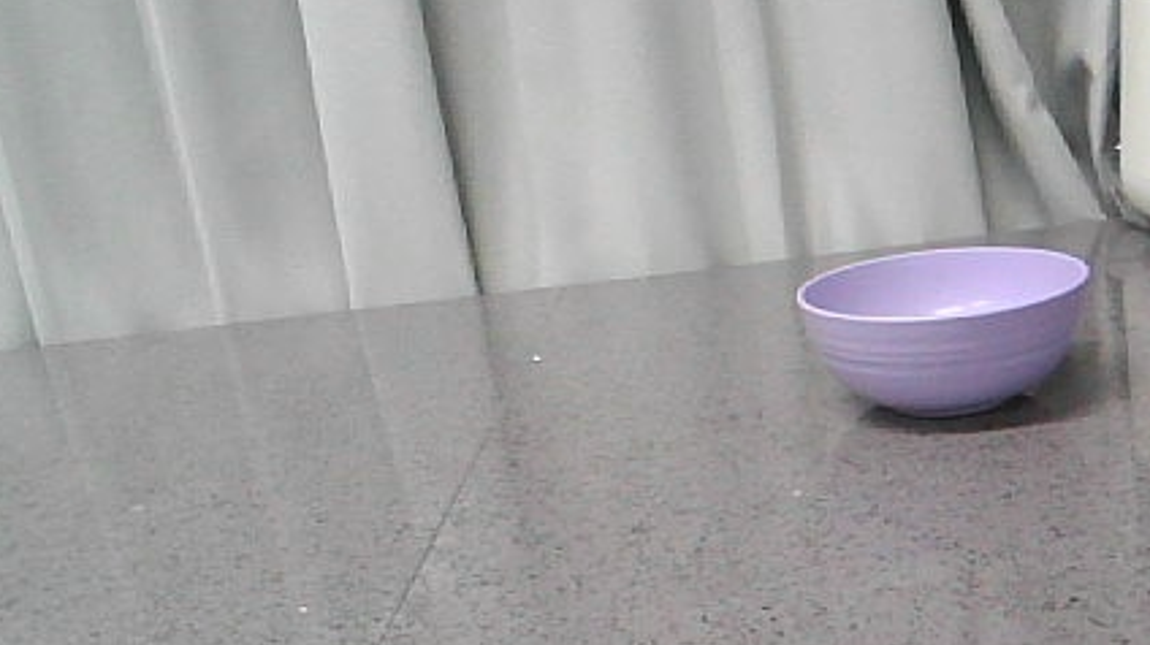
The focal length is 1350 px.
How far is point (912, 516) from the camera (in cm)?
52.3
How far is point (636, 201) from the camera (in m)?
1.01
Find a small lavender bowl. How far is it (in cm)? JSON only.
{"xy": [939, 331], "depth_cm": 57.0}
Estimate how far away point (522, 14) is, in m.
0.97
